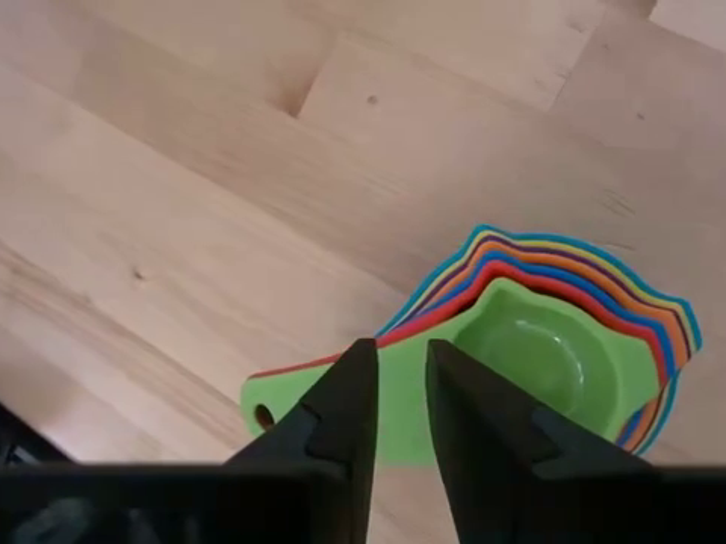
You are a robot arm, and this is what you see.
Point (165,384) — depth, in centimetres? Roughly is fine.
26 cm
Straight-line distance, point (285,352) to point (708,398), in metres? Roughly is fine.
0.18 m
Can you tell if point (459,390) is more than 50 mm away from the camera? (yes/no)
Yes
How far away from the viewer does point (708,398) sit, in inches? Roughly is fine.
8 in
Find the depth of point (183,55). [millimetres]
243 mm
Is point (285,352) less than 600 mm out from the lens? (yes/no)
Yes
